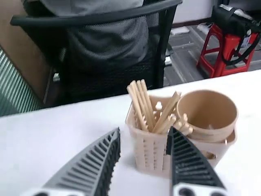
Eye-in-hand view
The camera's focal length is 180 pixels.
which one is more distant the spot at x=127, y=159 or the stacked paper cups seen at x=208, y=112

spot at x=127, y=159

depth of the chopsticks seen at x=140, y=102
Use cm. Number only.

29.4

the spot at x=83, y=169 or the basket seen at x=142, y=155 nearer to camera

spot at x=83, y=169

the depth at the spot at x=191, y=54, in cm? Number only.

194.6

